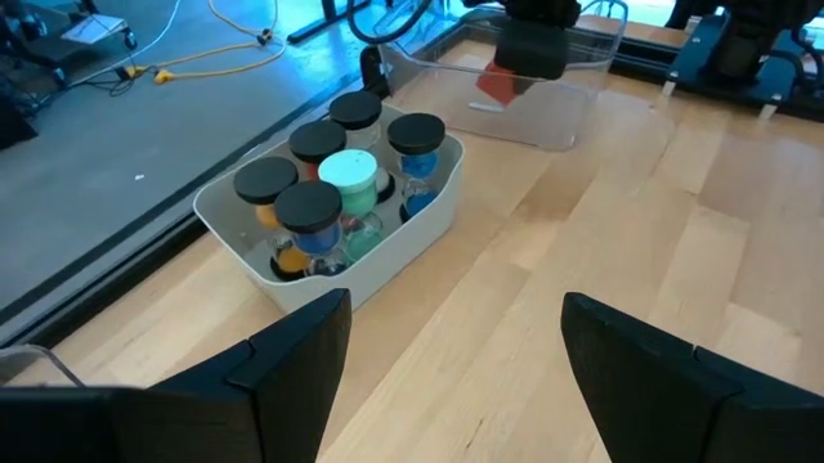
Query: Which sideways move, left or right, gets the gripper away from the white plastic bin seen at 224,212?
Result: Right
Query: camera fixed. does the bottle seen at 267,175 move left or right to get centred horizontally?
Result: Right
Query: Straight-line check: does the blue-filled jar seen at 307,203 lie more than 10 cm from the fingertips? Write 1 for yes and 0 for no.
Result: 1
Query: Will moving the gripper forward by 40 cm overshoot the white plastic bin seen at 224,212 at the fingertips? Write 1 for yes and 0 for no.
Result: 1
